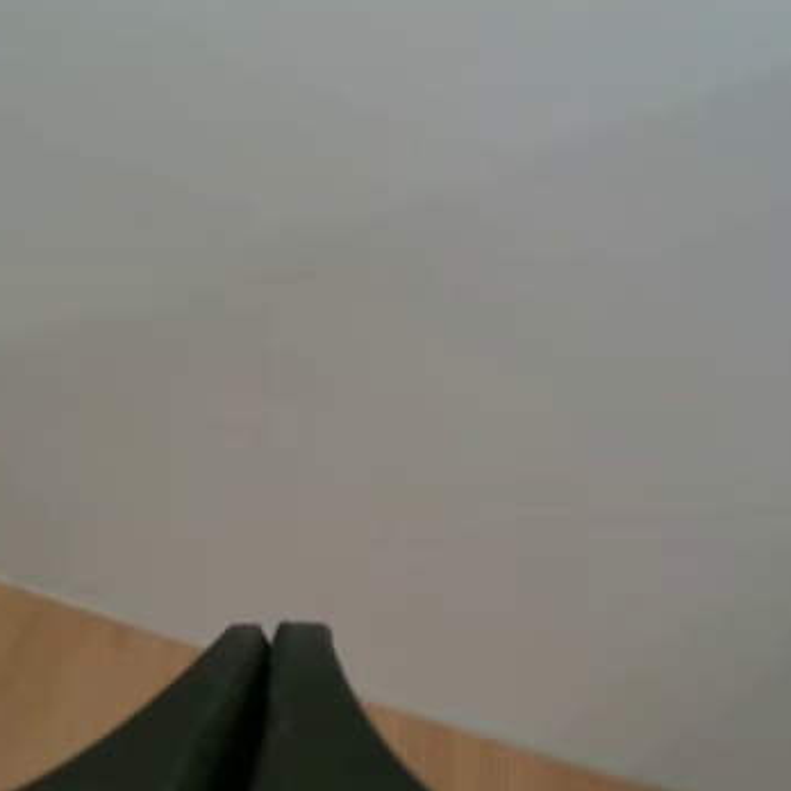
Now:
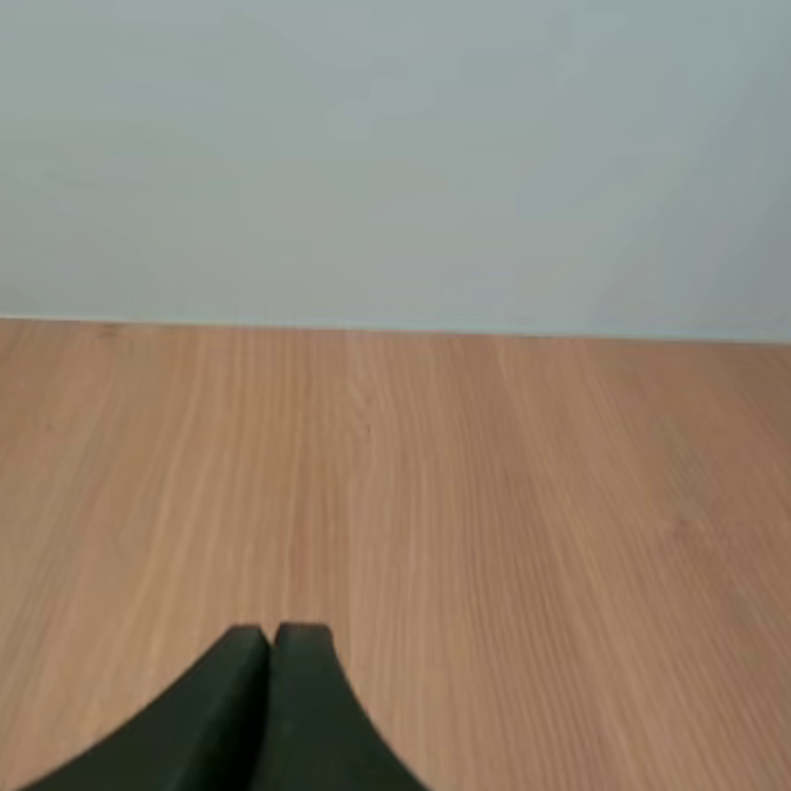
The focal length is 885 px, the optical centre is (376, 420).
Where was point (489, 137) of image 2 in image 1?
[498, 579]
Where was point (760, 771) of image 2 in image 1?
out of view
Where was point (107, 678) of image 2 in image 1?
out of view
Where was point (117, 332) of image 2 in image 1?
[127, 638]
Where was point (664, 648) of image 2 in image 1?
out of view
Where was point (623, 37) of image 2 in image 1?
[631, 538]
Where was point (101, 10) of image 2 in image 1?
[202, 399]
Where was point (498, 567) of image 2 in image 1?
out of view
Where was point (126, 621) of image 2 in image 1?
out of view
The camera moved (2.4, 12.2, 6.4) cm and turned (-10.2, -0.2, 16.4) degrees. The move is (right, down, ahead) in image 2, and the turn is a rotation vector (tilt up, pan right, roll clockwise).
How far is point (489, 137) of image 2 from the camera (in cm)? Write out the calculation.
Match in image 1: (498, 579)
Lens distortion: small
With the camera's turn undone = (498, 579) rotated by (10.2, 0.2, -16.4) degrees = (517, 381)
Disparity in y = 381 - 137 = 244 px
Pixels from centre = 381 - 420 = -39 px
Depth = (focal length * move down - pixels from centre * move ahead) / disparity = (885 * 12.2 - (-39) * 6.4) / 244 = (10797 - (-249.6)) / 244 = 11046.6 / 244 = 45.3 cm
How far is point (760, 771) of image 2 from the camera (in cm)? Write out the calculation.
Match in image 1: out of view, so can't triangulate
Estimated depth ~ 28.1 cm
